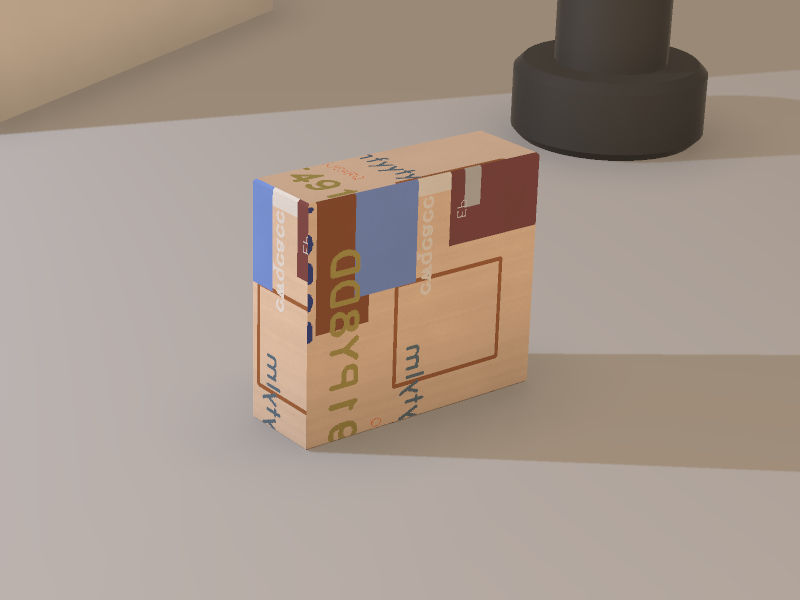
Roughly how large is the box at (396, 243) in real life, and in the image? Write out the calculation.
Actual size ≈ 8.5 cm
Edge pixels: (396, 148), (396, 421)
Size in pixels = 421 - 148 = 273 px
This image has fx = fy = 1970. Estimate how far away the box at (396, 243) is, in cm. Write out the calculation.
Distance = focal length * actual size / size in pixels = 1970 * 8.5 / 273 = 61.3 cm
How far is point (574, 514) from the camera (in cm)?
56.6
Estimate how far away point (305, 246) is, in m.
0.57
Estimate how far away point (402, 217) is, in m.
0.59
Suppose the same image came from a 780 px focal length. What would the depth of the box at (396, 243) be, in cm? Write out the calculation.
Distance = focal length * actual size / size in pixels = 780 * 8.5 / 273 = 24.3 cm
